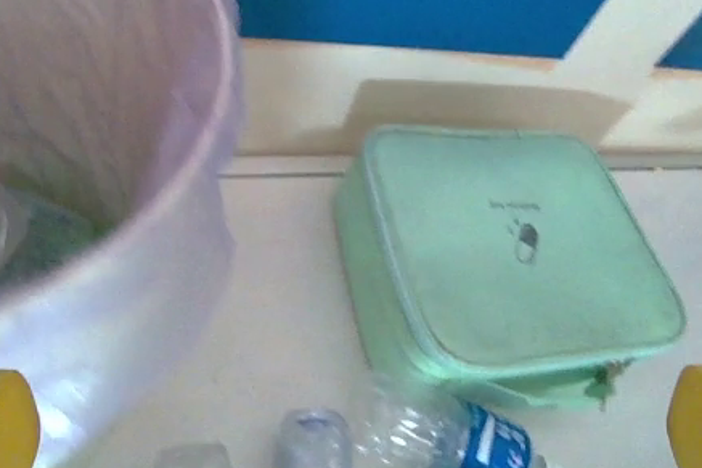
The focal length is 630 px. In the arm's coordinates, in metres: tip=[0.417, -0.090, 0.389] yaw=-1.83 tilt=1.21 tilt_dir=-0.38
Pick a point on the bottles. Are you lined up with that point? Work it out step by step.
Bottles: at (493, 454)
Going straight down, the gripper lands: below the picture
Error right in the picture ≈ 0.201 m
Error up in the picture ≈ 0.105 m
Picture right, in the arm's axes = (cos(yaw), sin(yaw)) = (cos(-1.83), sin(-1.83)) = (-0.256, -0.967)
Picture up, in the arm's axes = (-sin(yaw), cos(yaw)) = (0.967, -0.256)
Move = error right * picture right + error up * picture up = 0.201 * (-0.256, -0.967) + 0.105 * (0.967, -0.256) = (0.050, -0.221) m
New position = tip + move = (0.417, -0.090) + (0.050, -0.221) = (0.467, -0.311) m
Distance to move = sqrt(0.050^2 + (-0.221)^2) = 0.227 m
Lined up (within 0.02 m)? 0.227 >= 0.02, so no
